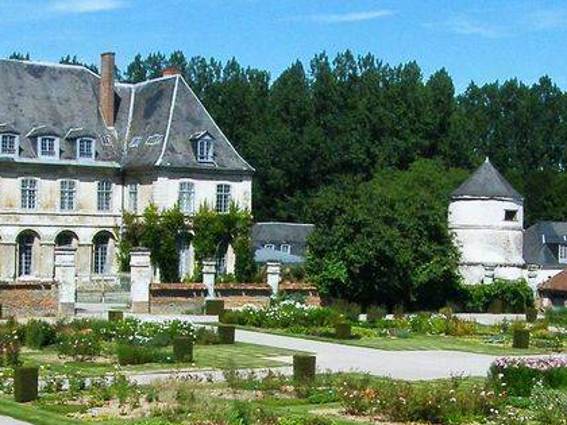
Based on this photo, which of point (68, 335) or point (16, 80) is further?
point (16, 80)

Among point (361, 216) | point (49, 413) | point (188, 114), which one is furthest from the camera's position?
point (188, 114)

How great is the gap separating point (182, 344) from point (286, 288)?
22.3 meters

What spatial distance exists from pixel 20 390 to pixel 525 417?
10.2 m

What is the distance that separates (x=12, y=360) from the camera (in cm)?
3102

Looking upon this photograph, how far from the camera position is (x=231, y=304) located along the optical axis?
5408 centimetres

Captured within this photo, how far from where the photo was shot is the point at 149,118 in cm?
6378

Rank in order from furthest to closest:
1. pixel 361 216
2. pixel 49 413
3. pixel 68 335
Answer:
pixel 361 216, pixel 68 335, pixel 49 413

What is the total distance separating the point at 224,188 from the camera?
62.9 meters

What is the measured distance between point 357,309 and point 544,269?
93.1ft

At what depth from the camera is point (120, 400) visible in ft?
82.0

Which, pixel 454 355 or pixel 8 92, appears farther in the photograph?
pixel 8 92

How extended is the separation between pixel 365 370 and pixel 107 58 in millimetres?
35271

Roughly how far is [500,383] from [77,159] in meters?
38.6

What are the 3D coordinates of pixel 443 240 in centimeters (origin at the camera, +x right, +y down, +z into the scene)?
(728, 129, 5559)

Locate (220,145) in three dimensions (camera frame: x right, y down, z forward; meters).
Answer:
(-3.19, -3.42, 63.61)

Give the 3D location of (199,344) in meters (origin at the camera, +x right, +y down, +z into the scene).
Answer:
(-2.65, 4.17, 38.62)

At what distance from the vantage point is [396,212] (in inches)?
2129

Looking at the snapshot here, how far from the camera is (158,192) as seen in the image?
6142cm

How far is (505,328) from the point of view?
46.0 metres

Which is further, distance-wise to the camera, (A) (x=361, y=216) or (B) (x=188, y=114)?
(B) (x=188, y=114)

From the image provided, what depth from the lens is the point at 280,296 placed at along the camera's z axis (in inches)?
2137

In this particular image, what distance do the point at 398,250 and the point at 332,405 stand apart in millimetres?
27868
